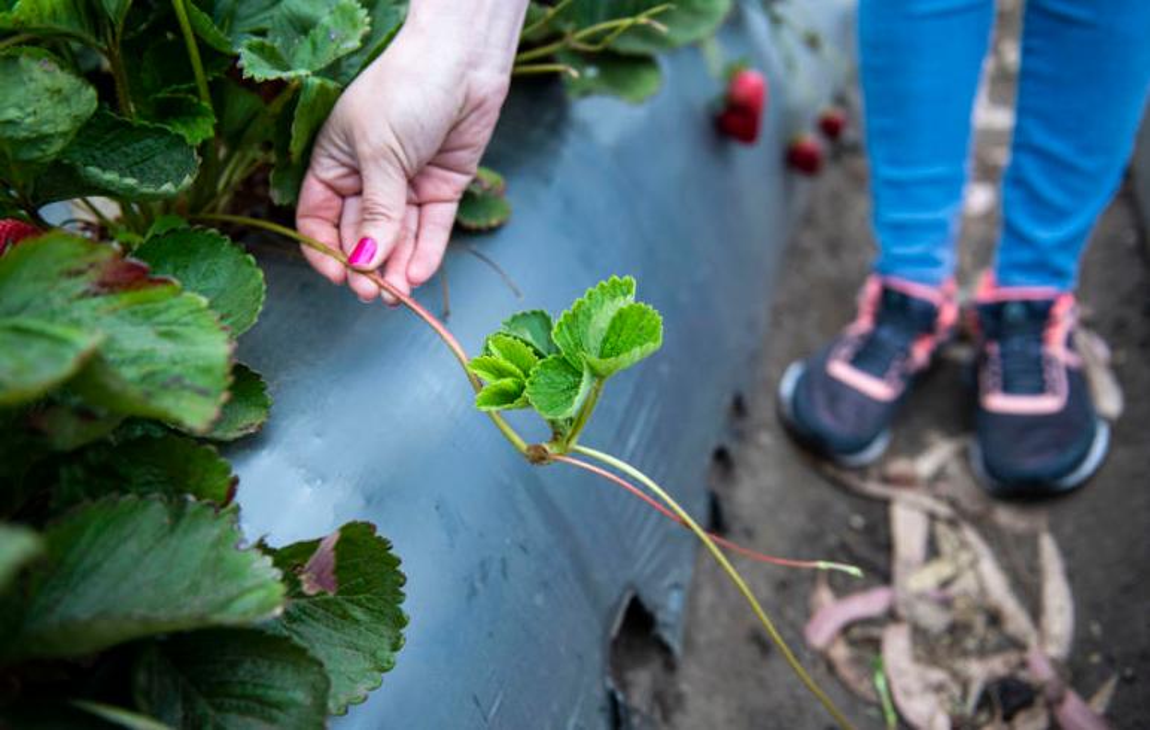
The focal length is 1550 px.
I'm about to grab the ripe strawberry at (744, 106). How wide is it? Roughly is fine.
It's about 28 mm across.

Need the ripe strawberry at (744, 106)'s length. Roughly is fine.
My estimate is 52 mm.

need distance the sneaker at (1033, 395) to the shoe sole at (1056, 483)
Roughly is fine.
Best guess: 67 mm.

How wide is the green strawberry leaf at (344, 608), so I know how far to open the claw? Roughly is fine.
Around 63 mm across.

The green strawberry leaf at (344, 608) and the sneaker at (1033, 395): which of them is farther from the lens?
I think the sneaker.

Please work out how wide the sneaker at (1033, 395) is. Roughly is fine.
I'd estimate 79 mm.

